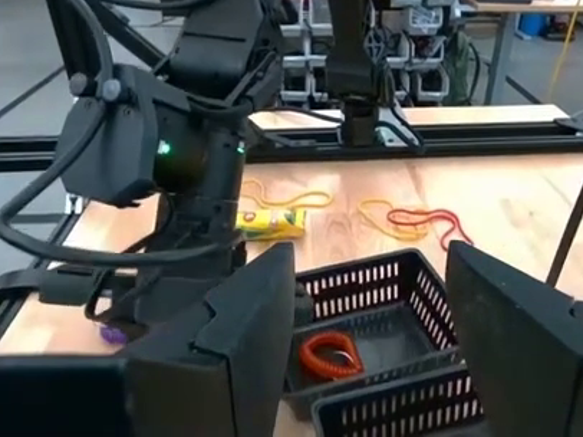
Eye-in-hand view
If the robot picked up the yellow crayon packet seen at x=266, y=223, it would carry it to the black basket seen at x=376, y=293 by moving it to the right in the frame.
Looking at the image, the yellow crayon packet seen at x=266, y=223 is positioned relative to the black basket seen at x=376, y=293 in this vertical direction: up.
